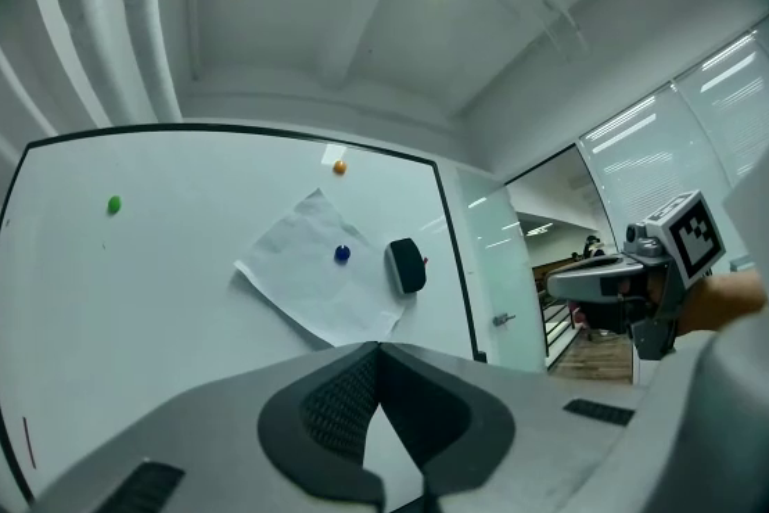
I'm curious how wide the paper is.
Answer:
20.5cm
Measure longest side of the paper.
Answer:
30.8cm
Give me the depth of the paper.
Answer:
35.9cm
